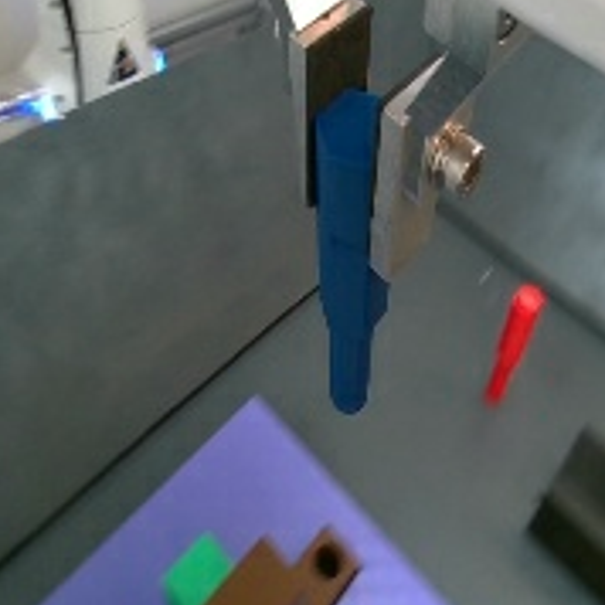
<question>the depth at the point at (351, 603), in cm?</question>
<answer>~34.3 cm</answer>
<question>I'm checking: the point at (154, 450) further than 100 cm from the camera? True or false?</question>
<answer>False</answer>
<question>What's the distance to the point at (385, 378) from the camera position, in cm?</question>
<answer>~52.0 cm</answer>
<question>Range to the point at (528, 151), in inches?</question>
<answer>~24.8 in</answer>
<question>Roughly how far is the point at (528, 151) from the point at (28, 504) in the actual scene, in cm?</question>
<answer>~58.6 cm</answer>
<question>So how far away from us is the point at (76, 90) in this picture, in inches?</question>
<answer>~23.0 in</answer>
